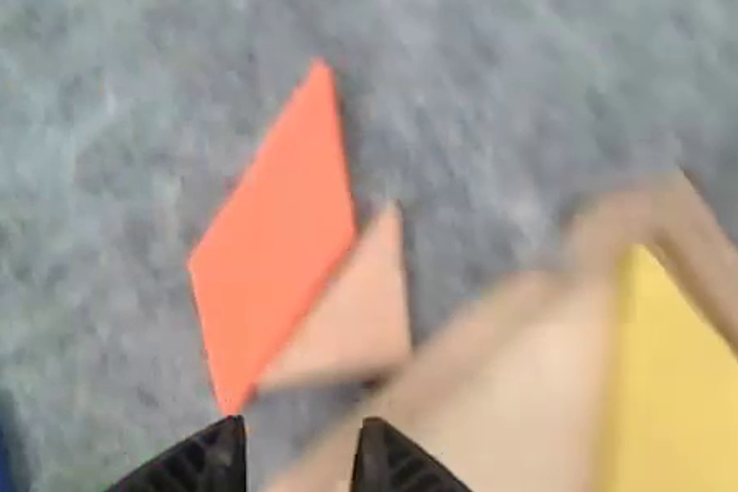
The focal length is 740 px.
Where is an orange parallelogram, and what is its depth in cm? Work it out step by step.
Pixel: (276, 241)
Endpoints: (222, 205), (331, 274)
Size in pixels = √((331 − 222)² + (274 − 205)²) = 129 px
Actual size ≈ 2.7 cm
Depth = focal length × actual size / size in pixels = 740 × 2.7 / 129 = 15.5 cm
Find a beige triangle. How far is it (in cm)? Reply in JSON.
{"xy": [345, 325], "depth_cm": 16.1}
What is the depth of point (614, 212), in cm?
16.7
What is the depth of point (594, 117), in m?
0.163
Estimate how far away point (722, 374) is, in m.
0.170
